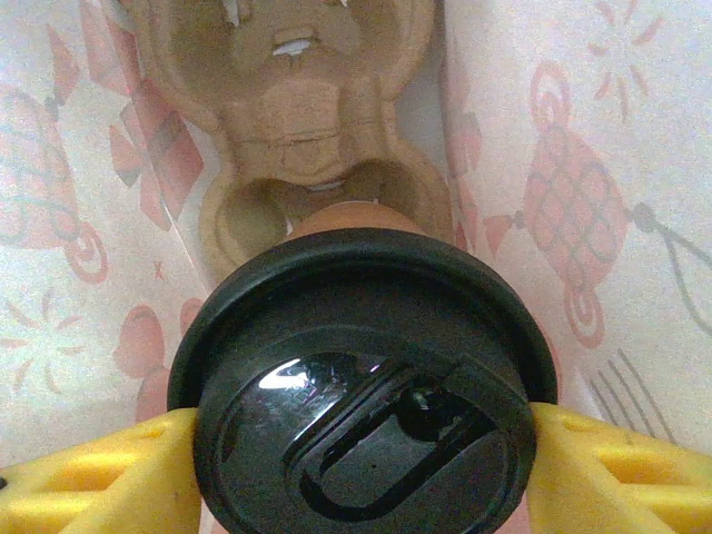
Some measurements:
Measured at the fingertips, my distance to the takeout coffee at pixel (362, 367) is 1 in.
